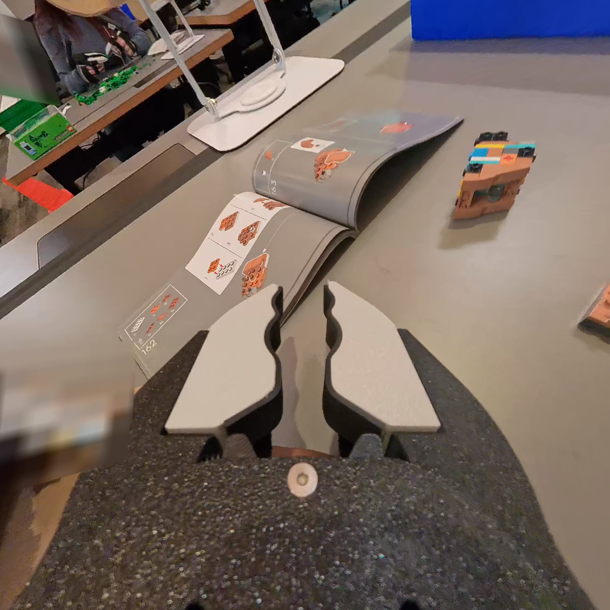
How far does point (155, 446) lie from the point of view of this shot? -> 59 mm
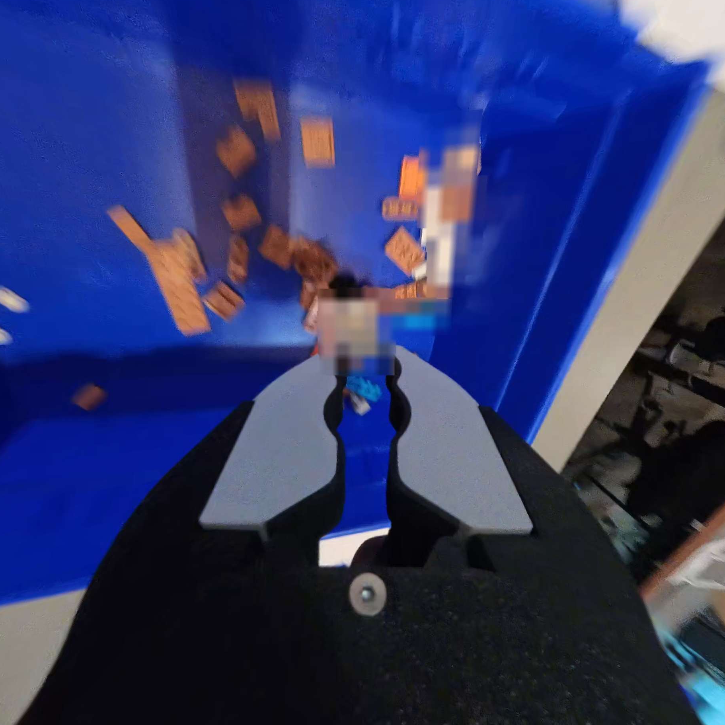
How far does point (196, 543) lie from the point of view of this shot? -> 60 mm
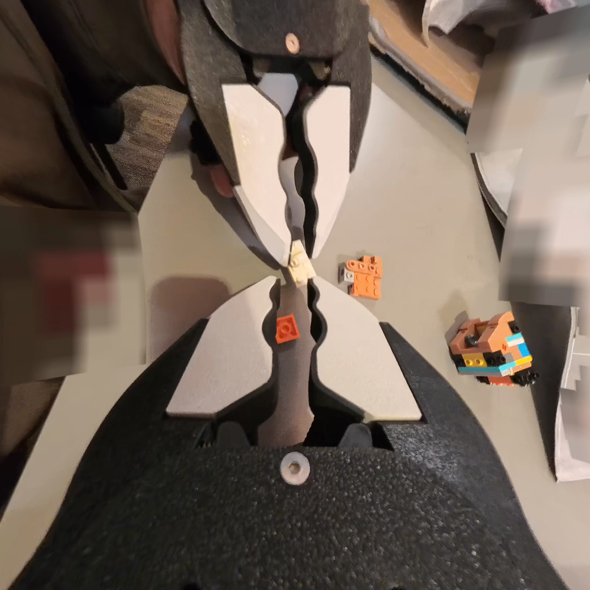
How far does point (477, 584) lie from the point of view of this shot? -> 38 mm
